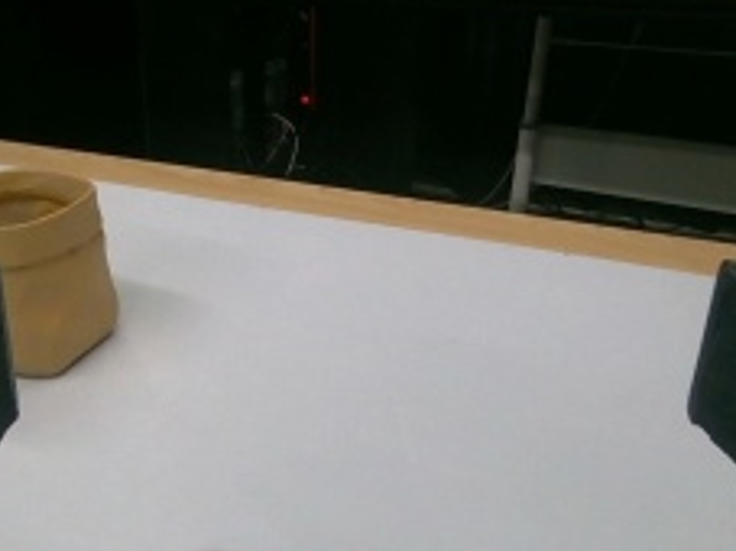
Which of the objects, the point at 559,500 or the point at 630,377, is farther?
the point at 630,377

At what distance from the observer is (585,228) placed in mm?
496

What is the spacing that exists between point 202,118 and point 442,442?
143.3 cm

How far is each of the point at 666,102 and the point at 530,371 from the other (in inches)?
56.81

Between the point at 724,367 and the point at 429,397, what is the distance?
0.223m

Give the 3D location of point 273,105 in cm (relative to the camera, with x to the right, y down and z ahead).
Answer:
(-27.1, -48.5, 198.5)

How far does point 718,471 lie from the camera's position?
10.75 inches

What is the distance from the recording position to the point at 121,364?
32.2 centimetres

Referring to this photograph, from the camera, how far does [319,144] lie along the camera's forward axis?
6.505 feet

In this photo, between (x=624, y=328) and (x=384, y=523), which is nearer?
(x=384, y=523)

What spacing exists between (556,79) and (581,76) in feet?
0.183

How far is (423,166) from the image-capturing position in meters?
1.820

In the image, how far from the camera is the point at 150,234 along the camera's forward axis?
17.66 inches

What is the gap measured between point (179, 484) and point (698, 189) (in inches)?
62.29

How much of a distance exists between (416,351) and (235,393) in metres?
0.088

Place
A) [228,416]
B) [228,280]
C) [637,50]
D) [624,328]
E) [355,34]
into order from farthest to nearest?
[355,34] > [637,50] > [228,280] > [624,328] > [228,416]

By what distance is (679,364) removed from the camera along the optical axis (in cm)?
33.3

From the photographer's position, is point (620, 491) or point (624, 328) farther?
point (624, 328)

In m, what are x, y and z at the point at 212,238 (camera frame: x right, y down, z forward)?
(-0.100, -0.024, 0.443)

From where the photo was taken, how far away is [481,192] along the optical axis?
80.99 inches

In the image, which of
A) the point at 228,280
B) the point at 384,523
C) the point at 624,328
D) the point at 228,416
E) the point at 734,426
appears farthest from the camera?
the point at 228,280

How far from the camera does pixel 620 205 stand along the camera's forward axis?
5.865 feet

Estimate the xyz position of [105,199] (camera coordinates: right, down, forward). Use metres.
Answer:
(-0.193, -0.056, 0.499)
